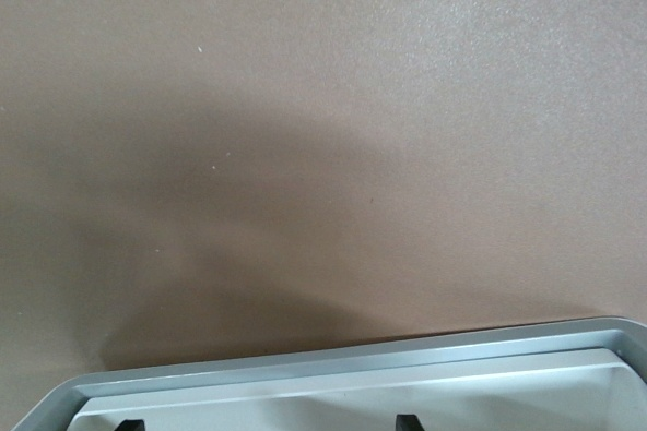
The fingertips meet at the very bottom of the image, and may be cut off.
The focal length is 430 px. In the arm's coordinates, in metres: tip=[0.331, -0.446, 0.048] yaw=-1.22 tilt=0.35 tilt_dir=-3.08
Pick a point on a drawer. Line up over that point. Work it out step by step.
Drawer: at (330, 366)
Where the gripper would land: (287, 362)
Error right in the picture: about 0.021 m
Error up in the picture: about 0.000 m
Picture right, in the arm's axes = (cos(yaw), sin(yaw)) = (cos(-1.22), sin(-1.22)) = (0.344, -0.939)
Picture up, in the arm's axes = (-sin(yaw), cos(yaw)) = (0.939, 0.344)
Move = error right * picture right + error up * picture up = 0.021 * (0.344, -0.939) + 0.000 * (0.939, 0.344) = (0.007, -0.020) m
Goal = tip + move = (0.331, -0.446) + (0.007, -0.020) = (0.338, -0.466) m
Length of the move = sqrt(0.007^2 + (-0.020)^2) = 0.021 m
Lined up already (within 0.02 m)? 0.021 >= 0.02, so no
